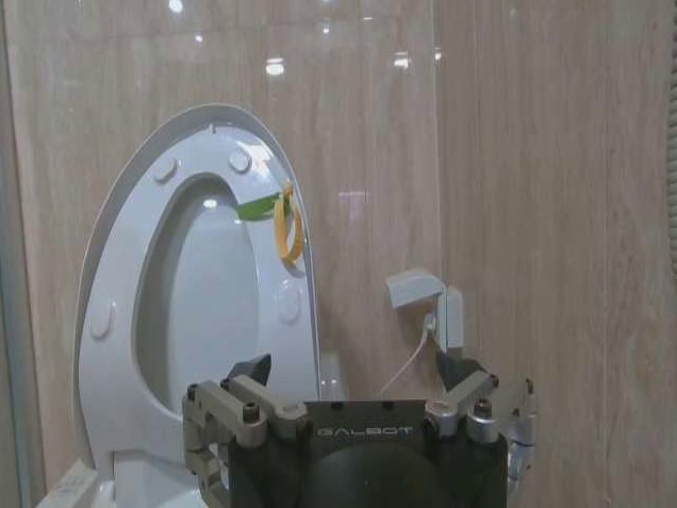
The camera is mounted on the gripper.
Operator: Estimate depth: the spot at (393,20). In centimetres, please.
Robot: 83.9 cm
Operator: Estimate depth: the spot at (417,244). In centimetres, please.
Robot: 85.3 cm
Operator: Estimate depth: the spot at (484,224). In centimetres, please.
Robot: 59.3 cm
